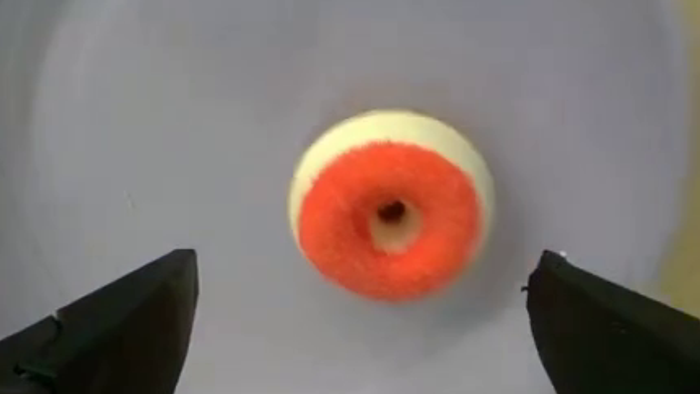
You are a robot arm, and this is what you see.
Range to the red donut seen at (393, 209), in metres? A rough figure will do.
It's roughly 0.12 m from the lens.
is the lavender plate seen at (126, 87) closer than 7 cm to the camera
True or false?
false
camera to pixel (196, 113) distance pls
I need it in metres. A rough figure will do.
Estimated at 0.14 m.
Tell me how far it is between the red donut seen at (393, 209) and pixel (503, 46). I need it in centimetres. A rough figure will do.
I'd say 5 cm.
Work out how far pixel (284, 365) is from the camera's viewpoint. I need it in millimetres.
The depth is 156 mm.
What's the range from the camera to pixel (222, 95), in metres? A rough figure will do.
Estimated at 0.14 m.
